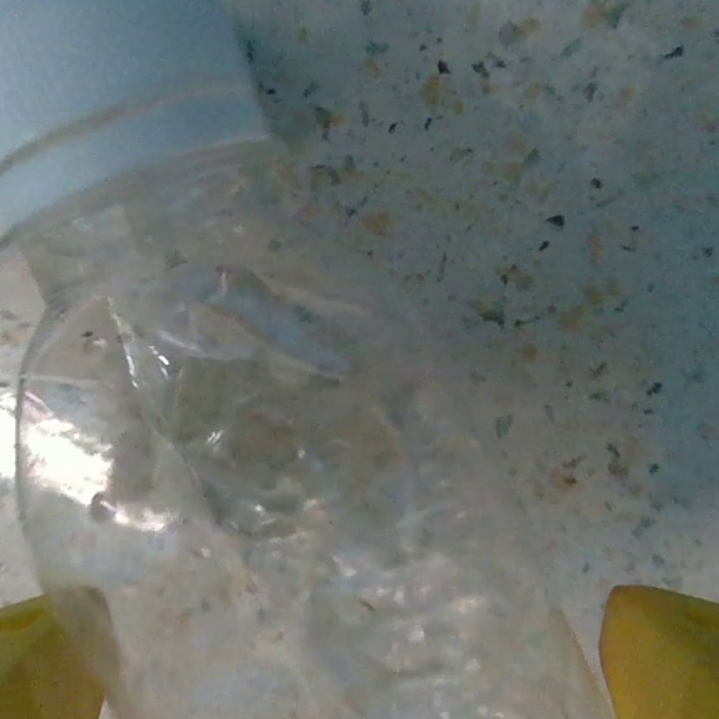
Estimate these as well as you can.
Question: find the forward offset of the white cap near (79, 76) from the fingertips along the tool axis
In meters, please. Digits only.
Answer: 0.014

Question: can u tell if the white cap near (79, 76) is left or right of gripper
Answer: left

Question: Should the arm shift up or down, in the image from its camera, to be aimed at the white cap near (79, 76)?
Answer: up

